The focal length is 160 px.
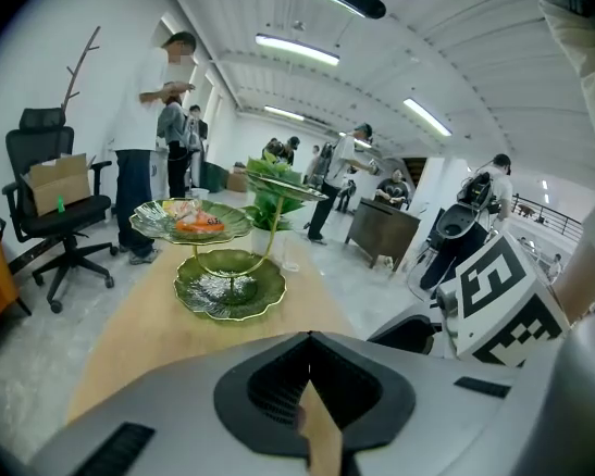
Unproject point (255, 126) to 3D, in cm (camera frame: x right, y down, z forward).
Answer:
(-134.1, -346.1, 456.9)

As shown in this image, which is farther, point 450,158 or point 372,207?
point 450,158

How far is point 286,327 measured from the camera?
0.304 metres

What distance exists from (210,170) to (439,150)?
18.718 feet

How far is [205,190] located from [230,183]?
6.859ft

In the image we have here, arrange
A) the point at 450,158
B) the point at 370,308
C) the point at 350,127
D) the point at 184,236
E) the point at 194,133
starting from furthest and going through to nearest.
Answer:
the point at 350,127, the point at 450,158, the point at 194,133, the point at 370,308, the point at 184,236

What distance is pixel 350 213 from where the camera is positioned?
5001mm

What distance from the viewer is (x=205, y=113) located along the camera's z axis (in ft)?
10.274

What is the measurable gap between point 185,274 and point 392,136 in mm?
5501

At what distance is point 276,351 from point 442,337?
5.63 inches

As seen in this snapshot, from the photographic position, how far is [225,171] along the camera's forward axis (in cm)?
380.7

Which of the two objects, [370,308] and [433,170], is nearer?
[370,308]

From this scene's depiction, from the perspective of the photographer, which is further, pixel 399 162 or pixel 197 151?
pixel 399 162

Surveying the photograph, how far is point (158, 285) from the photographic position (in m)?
0.305

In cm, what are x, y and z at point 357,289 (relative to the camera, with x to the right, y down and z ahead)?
(54.2, 46.9, 139.1)

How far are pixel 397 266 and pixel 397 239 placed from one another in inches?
17.51

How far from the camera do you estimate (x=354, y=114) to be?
3601mm

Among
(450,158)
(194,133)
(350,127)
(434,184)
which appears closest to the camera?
(194,133)

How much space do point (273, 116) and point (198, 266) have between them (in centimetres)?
566.5

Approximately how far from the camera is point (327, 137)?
15.409ft

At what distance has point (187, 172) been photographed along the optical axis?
5.748 feet

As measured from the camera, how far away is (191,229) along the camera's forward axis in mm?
232

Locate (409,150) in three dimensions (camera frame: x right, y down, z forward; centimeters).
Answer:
(338.3, -276.9, 413.5)
